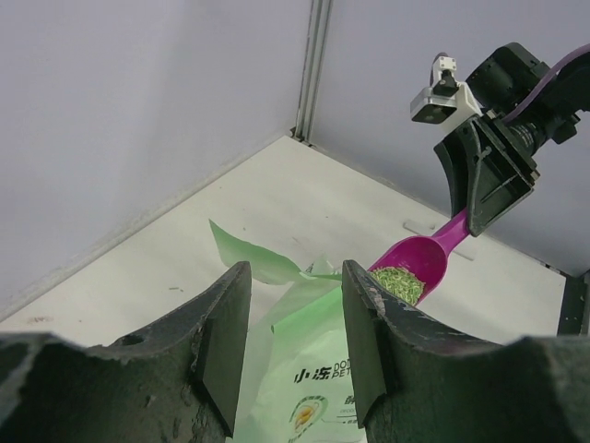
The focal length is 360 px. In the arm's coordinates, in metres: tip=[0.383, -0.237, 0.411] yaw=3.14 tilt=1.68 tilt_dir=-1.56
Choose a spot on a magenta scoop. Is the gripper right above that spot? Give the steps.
Magenta scoop: at (420, 254)
Going straight down, the gripper lands at: (278, 403)
Gap right in the image ≈ 0.141 m
Gap up in the image ≈ 0.146 m
Image right, in the arm's axes = (cos(yaw), sin(yaw)) = (cos(3.14), sin(3.14)) = (-1.000, 0.002)
Image up, in the arm's axes = (-sin(yaw), cos(yaw)) = (-0.002, -1.000)
Move = gap right × image right + gap up × image up = 0.141 × (-1.000, 0.002) + 0.146 × (-0.002, -1.000) = (-0.141, -0.146) m
New position = tip + move = (0.383, -0.237) + (-0.141, -0.146) = (0.242, -0.383) m
Distance to move = √((-0.141)² + (-0.146)²) = 0.203 m
Lined up (within 0.02 m)? 0.203 ≥ 0.02, so no
